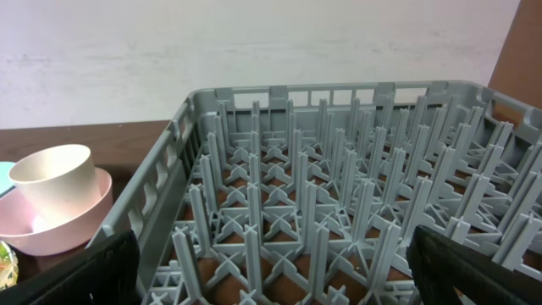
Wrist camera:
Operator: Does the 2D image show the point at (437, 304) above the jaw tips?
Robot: no
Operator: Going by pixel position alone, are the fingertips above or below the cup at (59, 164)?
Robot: below
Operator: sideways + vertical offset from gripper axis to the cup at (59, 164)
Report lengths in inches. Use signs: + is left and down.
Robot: [9.8, 3.0]
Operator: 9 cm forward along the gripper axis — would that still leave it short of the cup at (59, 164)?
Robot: yes
